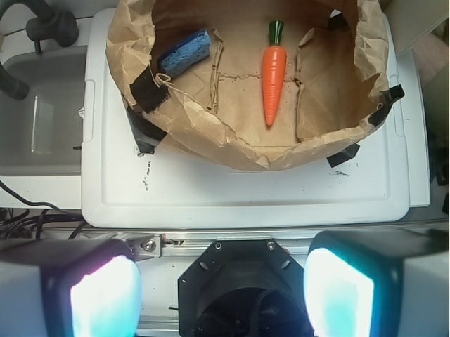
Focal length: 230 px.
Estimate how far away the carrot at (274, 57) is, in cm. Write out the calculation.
Actual span ≈ 12.9 cm
Edge pixels: (267, 125), (279, 20)
Span in pixels = √((279 − 267)² + (125 − 20)²) = 106 px
Distance = focal length × actual span / span in pixels = 230 × 12.9 / 106 = 28.0 cm
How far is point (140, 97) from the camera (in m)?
0.172
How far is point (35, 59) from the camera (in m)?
0.315
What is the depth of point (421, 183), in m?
0.277
